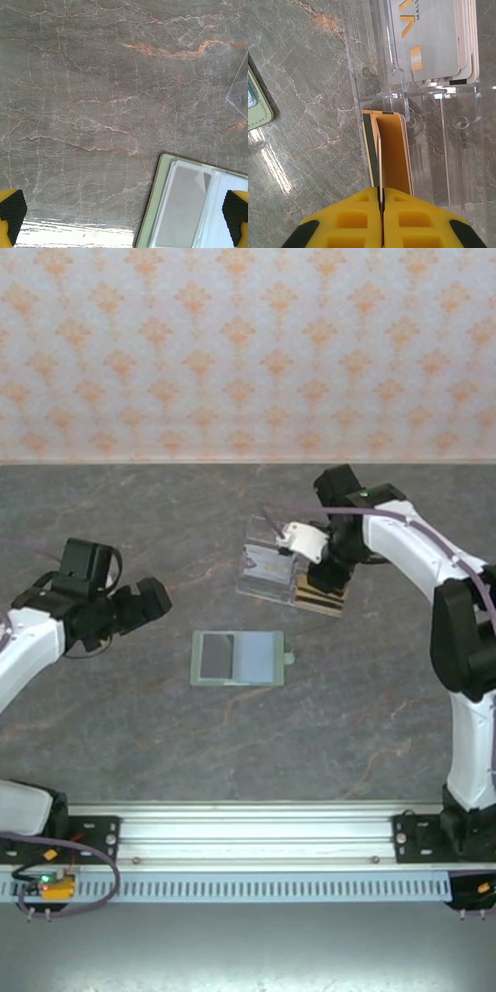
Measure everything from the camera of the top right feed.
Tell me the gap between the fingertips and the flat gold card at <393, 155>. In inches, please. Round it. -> It measures 1 inch.
